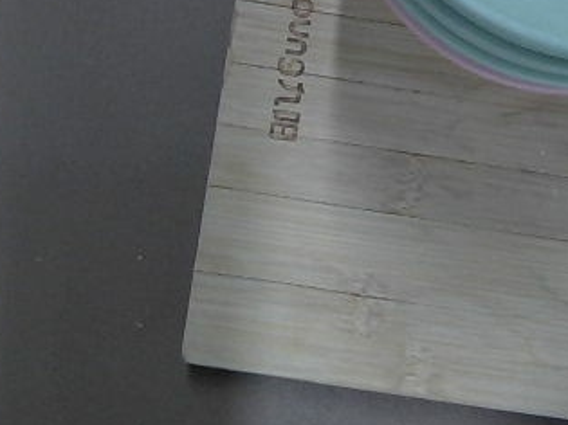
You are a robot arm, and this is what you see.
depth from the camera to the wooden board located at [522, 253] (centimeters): 29
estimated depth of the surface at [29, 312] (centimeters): 33
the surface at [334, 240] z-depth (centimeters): 30
